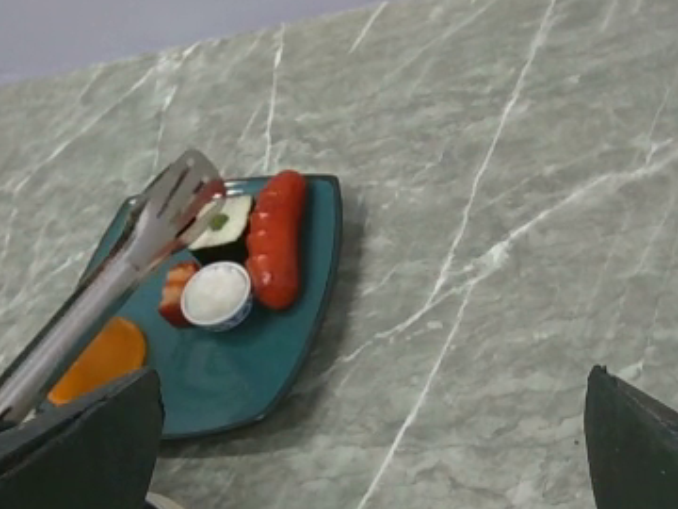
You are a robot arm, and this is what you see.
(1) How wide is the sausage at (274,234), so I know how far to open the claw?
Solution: 3.0 cm
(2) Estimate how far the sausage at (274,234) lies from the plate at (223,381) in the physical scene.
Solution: 8.9 cm
